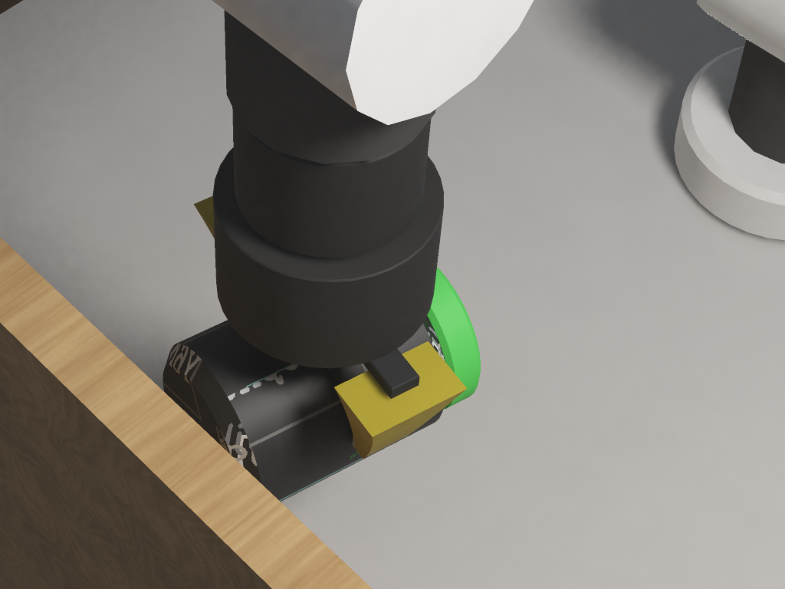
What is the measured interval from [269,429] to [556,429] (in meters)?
0.24

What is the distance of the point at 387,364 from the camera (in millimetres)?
592

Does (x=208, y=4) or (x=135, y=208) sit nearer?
(x=135, y=208)

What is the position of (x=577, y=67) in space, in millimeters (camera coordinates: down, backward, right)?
(-124, -954, 101)

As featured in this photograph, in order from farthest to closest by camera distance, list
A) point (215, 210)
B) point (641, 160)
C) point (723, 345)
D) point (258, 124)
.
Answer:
point (641, 160), point (723, 345), point (215, 210), point (258, 124)

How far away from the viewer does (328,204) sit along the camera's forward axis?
0.54 m

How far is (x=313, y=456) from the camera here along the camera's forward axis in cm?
62.4

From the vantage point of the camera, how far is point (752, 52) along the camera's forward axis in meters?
0.84

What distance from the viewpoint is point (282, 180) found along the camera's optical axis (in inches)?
20.98

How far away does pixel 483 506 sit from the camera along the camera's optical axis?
0.79m

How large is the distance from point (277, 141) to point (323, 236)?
0.04 metres

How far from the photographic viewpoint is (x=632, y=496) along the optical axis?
798 mm

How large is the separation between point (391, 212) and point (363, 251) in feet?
0.06

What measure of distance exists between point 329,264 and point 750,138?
379mm

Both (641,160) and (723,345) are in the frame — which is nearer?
(723,345)

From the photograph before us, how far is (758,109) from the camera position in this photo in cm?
85.4

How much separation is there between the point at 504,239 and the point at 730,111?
133 millimetres

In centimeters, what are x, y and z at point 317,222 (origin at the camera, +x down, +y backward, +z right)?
(-2.2, -54.3, -2.3)

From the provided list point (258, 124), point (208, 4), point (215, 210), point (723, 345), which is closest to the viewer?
point (258, 124)

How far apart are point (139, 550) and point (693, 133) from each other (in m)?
0.42

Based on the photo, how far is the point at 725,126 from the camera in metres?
0.88

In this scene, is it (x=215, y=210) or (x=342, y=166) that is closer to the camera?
(x=342, y=166)

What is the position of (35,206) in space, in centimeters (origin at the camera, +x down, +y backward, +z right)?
(-4.5, -89.3, -18.3)
